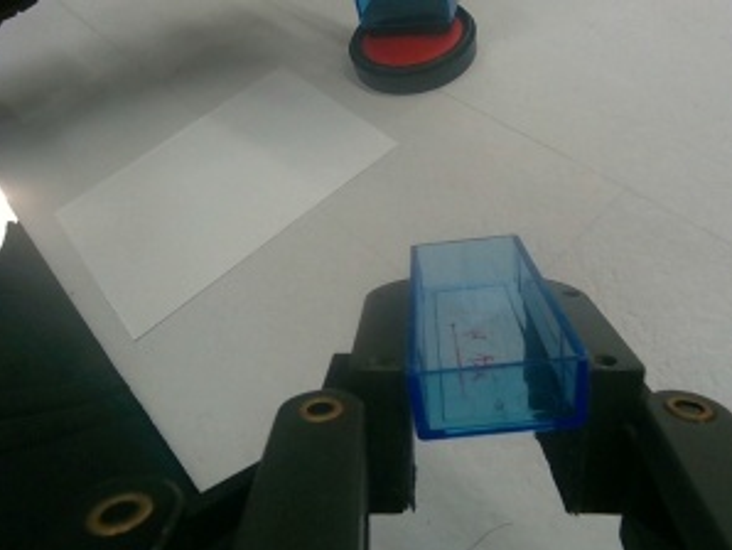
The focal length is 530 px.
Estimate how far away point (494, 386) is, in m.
0.077
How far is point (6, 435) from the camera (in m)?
0.189
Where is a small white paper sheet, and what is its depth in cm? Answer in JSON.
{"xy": [178, 217], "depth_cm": 25.7}
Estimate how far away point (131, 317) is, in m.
0.229
